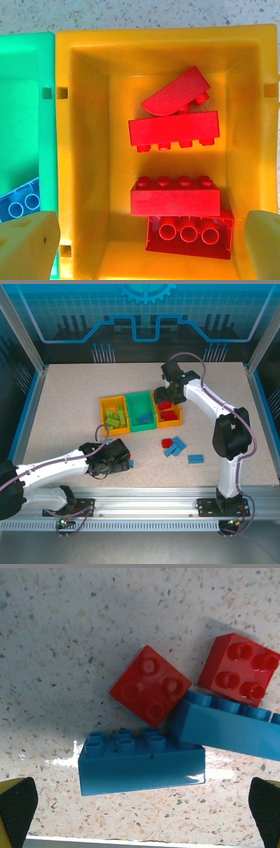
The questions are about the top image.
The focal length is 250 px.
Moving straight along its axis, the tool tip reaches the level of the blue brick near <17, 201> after 86 millimeters.
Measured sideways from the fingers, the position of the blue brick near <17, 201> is 108 millimeters left.
